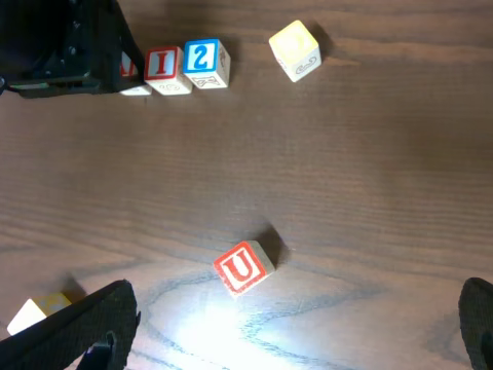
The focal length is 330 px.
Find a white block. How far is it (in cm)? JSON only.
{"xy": [166, 80], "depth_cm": 27.6}
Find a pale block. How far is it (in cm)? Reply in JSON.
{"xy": [244, 266], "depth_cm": 23.9}
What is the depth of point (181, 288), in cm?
27.6
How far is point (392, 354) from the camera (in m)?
0.242
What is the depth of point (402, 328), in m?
0.243
